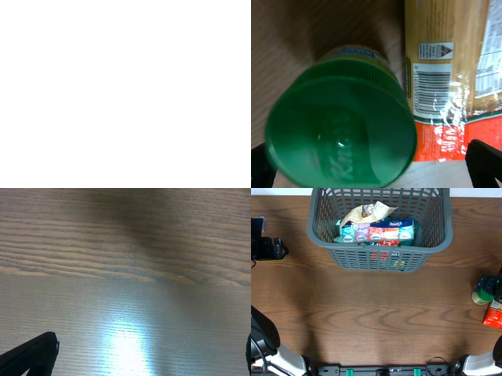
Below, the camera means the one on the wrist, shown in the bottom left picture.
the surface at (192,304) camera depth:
257 mm
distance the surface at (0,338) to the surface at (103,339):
157 mm
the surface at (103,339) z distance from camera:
267 mm
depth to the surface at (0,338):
273 mm
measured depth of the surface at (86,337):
268 mm
